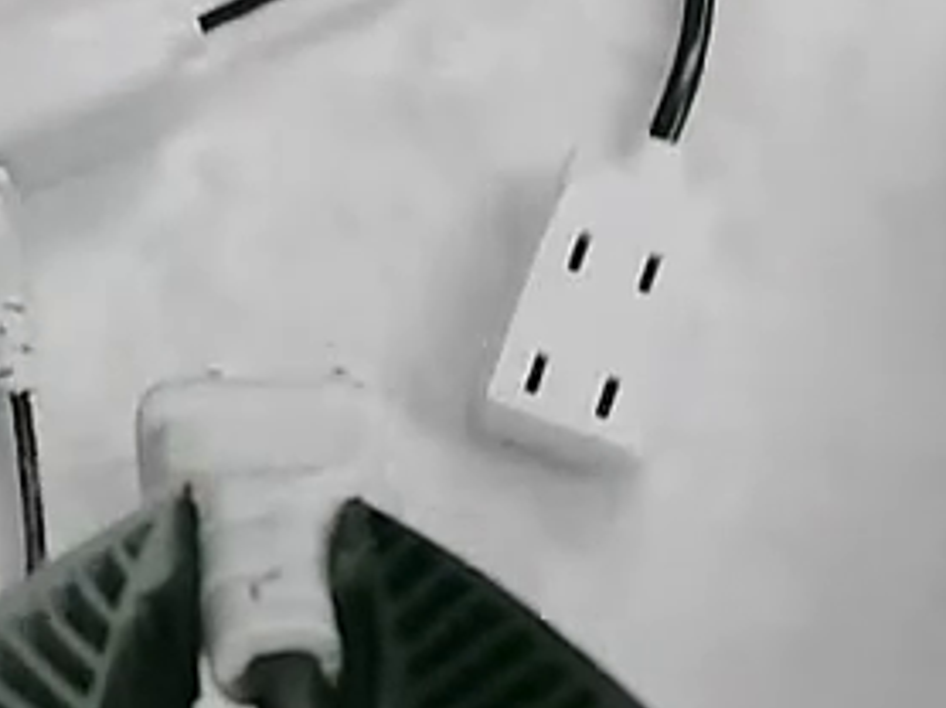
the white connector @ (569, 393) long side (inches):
2.0
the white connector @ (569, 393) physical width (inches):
0.9
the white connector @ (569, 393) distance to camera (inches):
9.9
